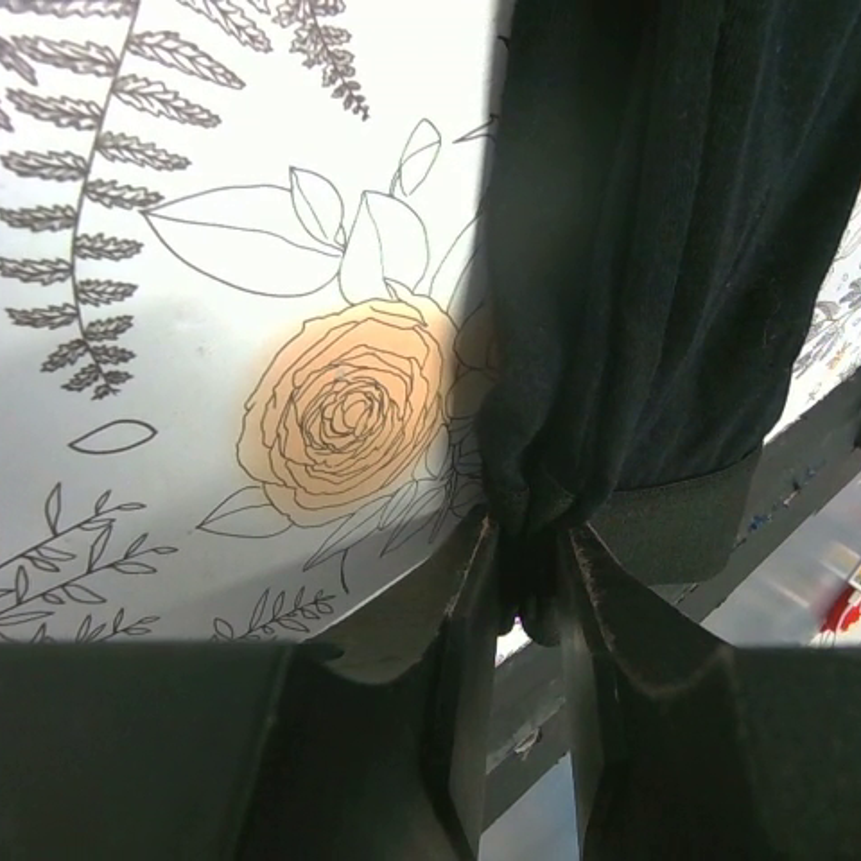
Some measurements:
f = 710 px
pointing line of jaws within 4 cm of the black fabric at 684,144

no

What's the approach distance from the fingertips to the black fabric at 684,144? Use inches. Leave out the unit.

0.3

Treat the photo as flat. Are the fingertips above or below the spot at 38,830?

above

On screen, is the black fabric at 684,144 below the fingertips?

no

